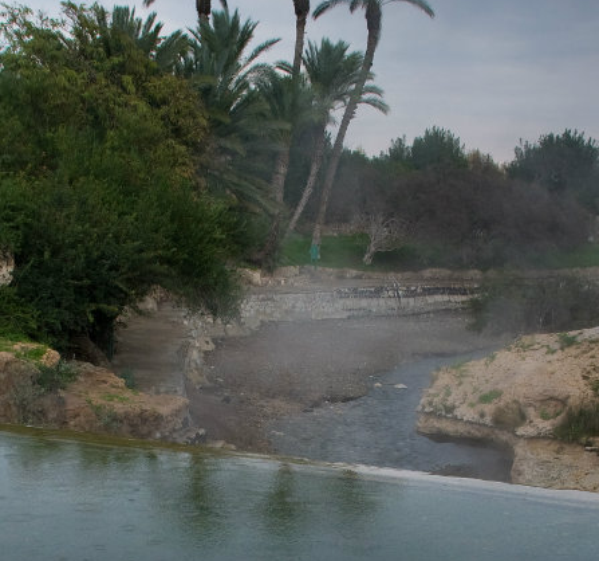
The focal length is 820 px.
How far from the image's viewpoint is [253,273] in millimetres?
34032

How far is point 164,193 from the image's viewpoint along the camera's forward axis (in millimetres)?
17246

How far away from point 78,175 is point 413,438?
849cm

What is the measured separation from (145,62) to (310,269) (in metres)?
16.1

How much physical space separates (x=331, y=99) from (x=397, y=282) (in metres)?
9.09

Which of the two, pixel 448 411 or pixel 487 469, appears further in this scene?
pixel 448 411

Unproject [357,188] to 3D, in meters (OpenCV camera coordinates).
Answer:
(3.43, -5.49, 49.88)

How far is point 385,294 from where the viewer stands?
118ft

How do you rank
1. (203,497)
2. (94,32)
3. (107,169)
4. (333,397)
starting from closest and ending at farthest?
1. (203,497)
2. (107,169)
3. (333,397)
4. (94,32)

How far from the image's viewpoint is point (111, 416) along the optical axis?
34.8 ft

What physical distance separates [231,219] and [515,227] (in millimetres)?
28844

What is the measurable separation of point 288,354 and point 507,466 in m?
12.2

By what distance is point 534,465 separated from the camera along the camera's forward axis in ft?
43.6

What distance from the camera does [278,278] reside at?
35999mm

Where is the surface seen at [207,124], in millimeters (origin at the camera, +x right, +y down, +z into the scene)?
(-3087, -5185, 27360)

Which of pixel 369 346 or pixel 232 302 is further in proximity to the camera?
pixel 369 346

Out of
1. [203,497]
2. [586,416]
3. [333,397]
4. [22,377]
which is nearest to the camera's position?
[203,497]

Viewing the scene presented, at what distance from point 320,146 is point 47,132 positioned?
73.7ft

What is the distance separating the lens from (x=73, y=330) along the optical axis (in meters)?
14.4

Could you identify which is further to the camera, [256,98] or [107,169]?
[256,98]

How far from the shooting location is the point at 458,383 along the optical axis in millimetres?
18005

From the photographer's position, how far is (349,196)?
165ft

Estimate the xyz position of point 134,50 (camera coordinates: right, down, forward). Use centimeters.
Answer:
(-501, -696, 2490)
